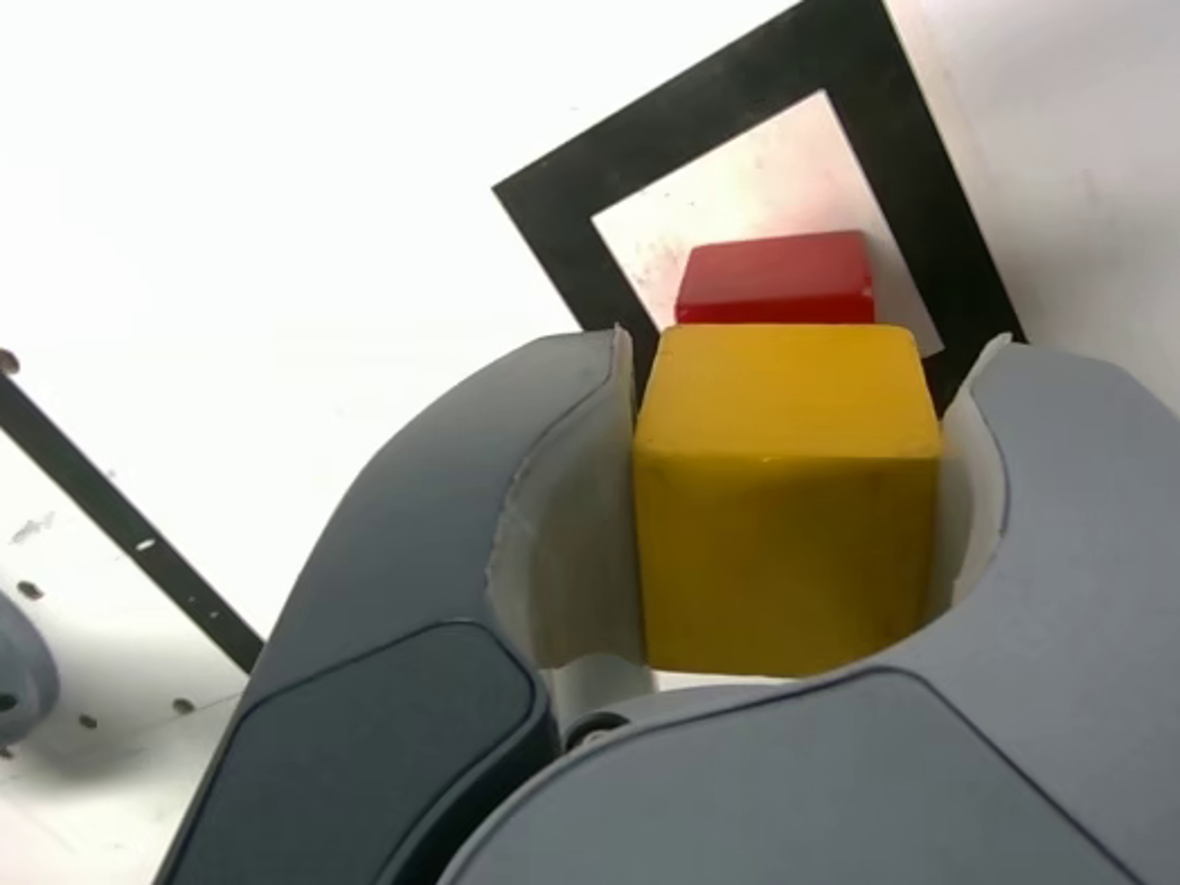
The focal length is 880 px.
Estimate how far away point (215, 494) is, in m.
0.280
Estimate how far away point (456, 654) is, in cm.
7.3
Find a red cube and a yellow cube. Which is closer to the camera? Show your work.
Red cube: at (775, 282), depth: about 18.2 cm
Yellow cube: at (784, 494), depth: about 11.0 cm
Compare the depths: 11.0 < 18.2
Answer: yellow cube
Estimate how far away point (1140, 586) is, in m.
0.067
